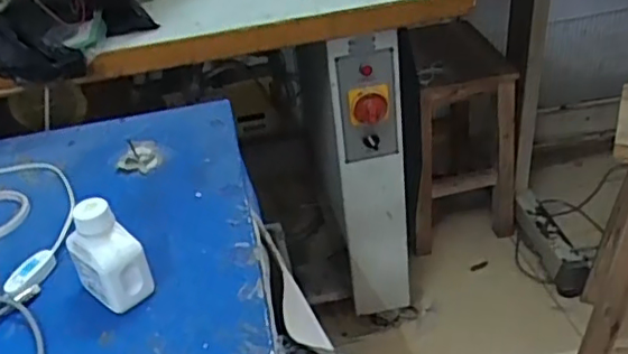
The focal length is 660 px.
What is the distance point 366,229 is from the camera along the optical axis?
4.117 ft

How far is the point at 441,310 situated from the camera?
1.469 meters

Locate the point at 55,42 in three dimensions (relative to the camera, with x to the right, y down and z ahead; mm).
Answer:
(-346, -181, 888)

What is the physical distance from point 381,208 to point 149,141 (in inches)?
21.97

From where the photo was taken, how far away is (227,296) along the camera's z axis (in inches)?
22.82

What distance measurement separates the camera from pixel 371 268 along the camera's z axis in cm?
131.1

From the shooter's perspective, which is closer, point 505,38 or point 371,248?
point 371,248

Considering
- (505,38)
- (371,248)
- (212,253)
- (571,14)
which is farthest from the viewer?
(571,14)

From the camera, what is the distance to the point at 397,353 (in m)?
1.360

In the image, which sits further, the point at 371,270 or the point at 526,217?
the point at 526,217

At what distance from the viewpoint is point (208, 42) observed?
0.926m

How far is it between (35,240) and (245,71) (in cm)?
64.7

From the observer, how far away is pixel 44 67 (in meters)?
0.870

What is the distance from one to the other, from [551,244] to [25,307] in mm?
1182

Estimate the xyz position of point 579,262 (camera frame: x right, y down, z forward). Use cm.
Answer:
(56.7, 18.4, 141.8)

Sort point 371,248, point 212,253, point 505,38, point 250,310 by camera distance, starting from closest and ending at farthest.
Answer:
point 250,310
point 212,253
point 371,248
point 505,38

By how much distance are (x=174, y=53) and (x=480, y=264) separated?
0.934m

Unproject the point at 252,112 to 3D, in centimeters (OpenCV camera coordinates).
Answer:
(-12.5, -13.2, 135.8)

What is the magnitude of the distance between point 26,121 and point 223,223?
2.169 feet

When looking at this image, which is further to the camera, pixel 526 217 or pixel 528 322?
pixel 526 217

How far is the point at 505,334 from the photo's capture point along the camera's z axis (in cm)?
137.6

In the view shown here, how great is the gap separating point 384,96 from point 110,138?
1.517 ft

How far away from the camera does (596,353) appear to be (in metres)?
1.120
